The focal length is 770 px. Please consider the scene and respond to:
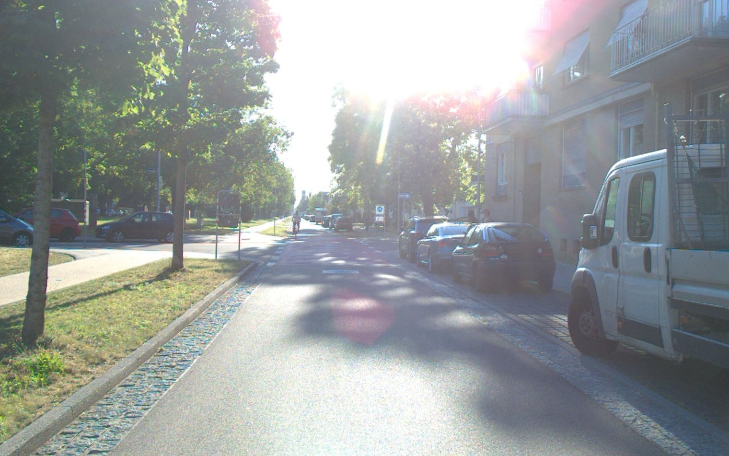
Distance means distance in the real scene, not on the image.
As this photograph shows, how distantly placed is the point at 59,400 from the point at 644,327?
5.23m

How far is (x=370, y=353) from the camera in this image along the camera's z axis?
860 cm

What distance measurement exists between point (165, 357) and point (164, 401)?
204 centimetres

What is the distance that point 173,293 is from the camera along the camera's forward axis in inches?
547

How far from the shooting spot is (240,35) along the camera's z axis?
19.4 metres

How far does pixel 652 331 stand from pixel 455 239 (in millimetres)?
13967

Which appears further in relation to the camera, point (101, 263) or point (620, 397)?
point (101, 263)

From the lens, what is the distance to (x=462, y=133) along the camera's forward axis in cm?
5406

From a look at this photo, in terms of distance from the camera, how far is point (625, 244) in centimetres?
777

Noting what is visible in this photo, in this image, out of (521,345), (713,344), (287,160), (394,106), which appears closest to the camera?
(713,344)

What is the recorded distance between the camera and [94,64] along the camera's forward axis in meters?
6.82

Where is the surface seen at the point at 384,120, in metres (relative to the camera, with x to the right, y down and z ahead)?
(1.44, -7.33, 55.20)

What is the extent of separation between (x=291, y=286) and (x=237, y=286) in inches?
46.5

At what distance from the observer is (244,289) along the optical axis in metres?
15.7

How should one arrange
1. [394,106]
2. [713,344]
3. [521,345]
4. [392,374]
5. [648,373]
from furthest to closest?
[394,106]
[521,345]
[648,373]
[392,374]
[713,344]

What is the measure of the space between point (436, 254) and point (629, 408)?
14.7 metres

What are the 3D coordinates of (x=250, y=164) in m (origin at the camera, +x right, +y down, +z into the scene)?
(-10.38, -5.55, 70.73)

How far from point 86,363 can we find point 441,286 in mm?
11232

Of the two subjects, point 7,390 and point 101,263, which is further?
point 101,263

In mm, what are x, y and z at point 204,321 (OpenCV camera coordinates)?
(-2275, 1276, 11137)

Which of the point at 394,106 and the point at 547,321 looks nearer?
the point at 547,321

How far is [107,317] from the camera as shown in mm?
10805

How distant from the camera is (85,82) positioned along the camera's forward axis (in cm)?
851
